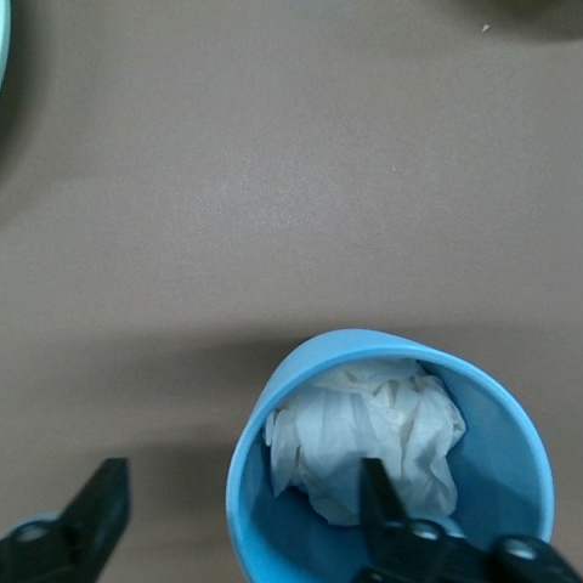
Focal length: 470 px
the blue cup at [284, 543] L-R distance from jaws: Right by 14 millimetres
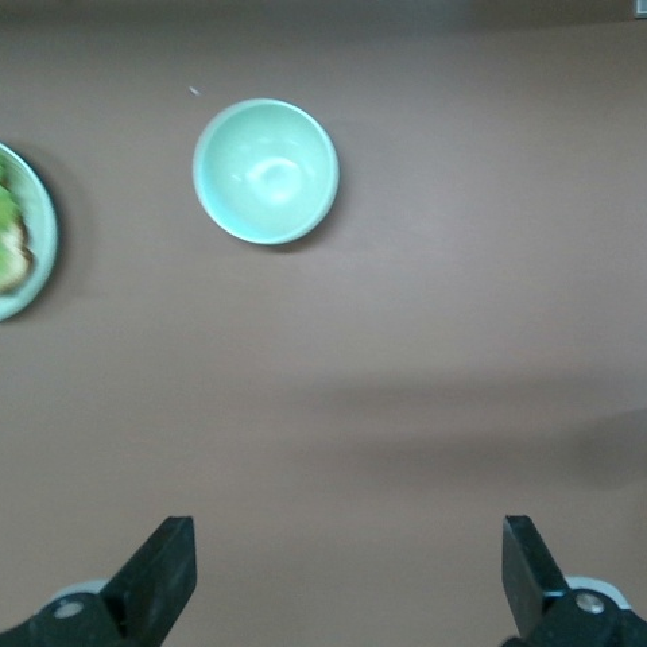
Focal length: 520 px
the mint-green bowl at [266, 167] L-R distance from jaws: Left by 110 millimetres
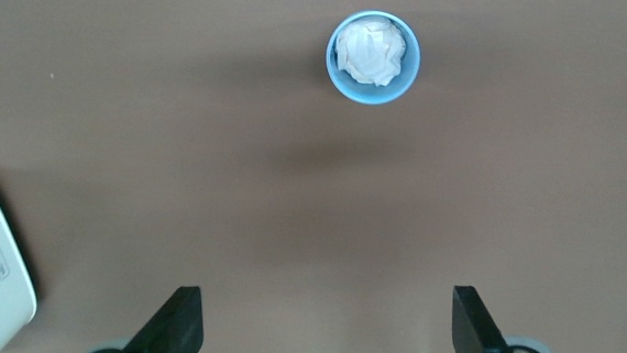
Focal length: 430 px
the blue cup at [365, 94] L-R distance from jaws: Right by 19 millimetres
